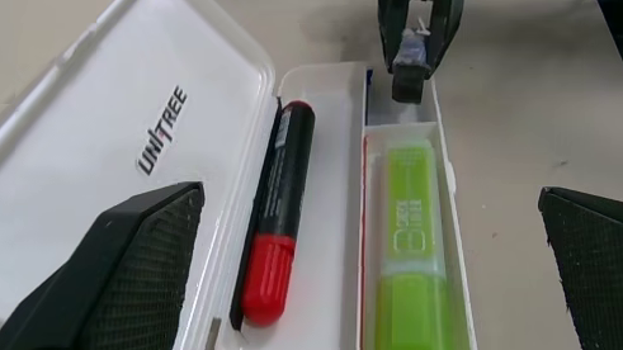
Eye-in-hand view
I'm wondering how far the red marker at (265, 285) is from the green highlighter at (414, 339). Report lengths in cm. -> Around 5.7 centimetres, point to point.
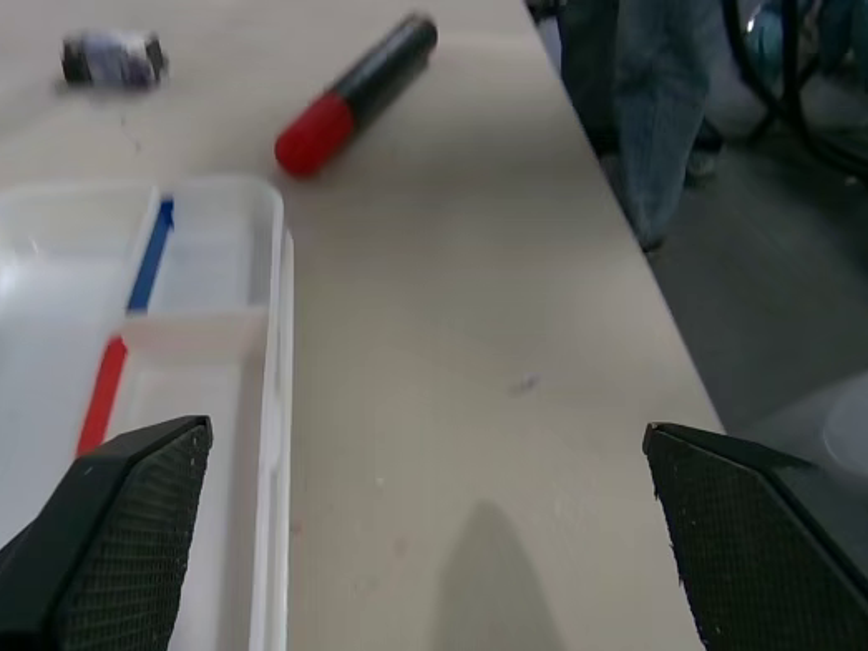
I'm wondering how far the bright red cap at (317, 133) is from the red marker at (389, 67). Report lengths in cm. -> Around 6.0 centimetres, point to point.
